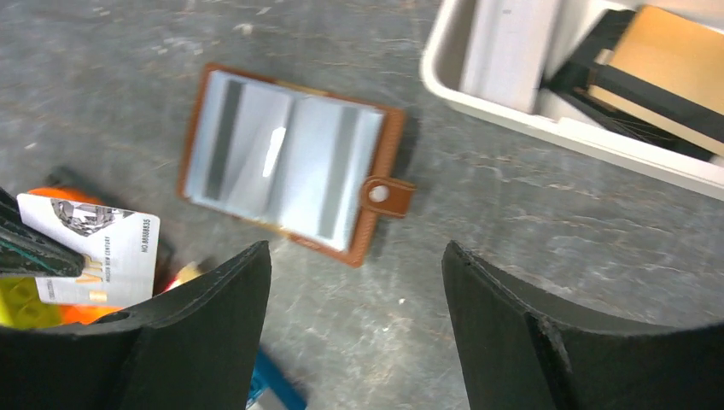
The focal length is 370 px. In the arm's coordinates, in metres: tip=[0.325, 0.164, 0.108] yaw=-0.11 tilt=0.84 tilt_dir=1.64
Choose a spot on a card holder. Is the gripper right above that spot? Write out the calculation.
Card holder: at (290, 154)
Spot straight below the gripper: (388, 221)
Offset right in the picture ≈ -0.065 m
Offset up in the picture ≈ 0.046 m
Picture right, in the arm's axes = (cos(yaw), sin(yaw)) = (cos(-0.11), sin(-0.11)) = (0.994, -0.110)
Picture up, in the arm's axes = (-sin(yaw), cos(yaw)) = (0.110, 0.994)
Move = offset right × picture right + offset up × picture up = -0.065 × (0.994, -0.110) + 0.046 × (0.110, 0.994) = (-0.060, 0.053) m
Target = tip + move = (0.325, 0.164) + (-0.060, 0.053) = (0.265, 0.217) m
Distance to move = √((-0.060)² + 0.053²) = 0.080 m
Lined up (within 0.02 m)? 0.080 ≥ 0.02, so no
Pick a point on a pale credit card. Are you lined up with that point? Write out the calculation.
Pale credit card: at (112, 234)
Spot straight below the gripper: (388, 221)
Offset right in the picture ≈ -0.120 m
Offset up in the picture ≈ 0.002 m
Picture right, in the arm's axes = (cos(yaw), sin(yaw)) = (cos(-0.11), sin(-0.11)) = (0.994, -0.110)
Picture up, in the arm's axes = (-sin(yaw), cos(yaw)) = (0.110, 0.994)
Move = offset right × picture right + offset up × picture up = -0.120 × (0.994, -0.110) + 0.002 × (0.110, 0.994) = (-0.119, 0.015) m
Target = tip + move = (0.325, 0.164) + (-0.119, 0.015) = (0.206, 0.179) m
Distance to move = √((-0.119)² + 0.015²) = 0.120 m
Lined up (within 0.02 m)? 0.120 ≥ 0.02, so no
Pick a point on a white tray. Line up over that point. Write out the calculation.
White tray: at (559, 125)
Spot straight below the gripper: (388, 221)
Offset right in the picture ≈ 0.087 m
Offset up in the picture ≈ 0.052 m
Picture right, in the arm's axes = (cos(yaw), sin(yaw)) = (cos(-0.11), sin(-0.11)) = (0.994, -0.110)
Picture up, in the arm's axes = (-sin(yaw), cos(yaw)) = (0.110, 0.994)
Move = offset right × picture right + offset up × picture up = 0.087 × (0.994, -0.110) + 0.052 × (0.110, 0.994) = (0.092, 0.042) m
Target = tip + move = (0.325, 0.164) + (0.092, 0.042) = (0.417, 0.206) m
Distance to move = √(0.092² + 0.042²) = 0.101 m
Lined up already (within 0.02 m)? 0.101 ≥ 0.02, so no
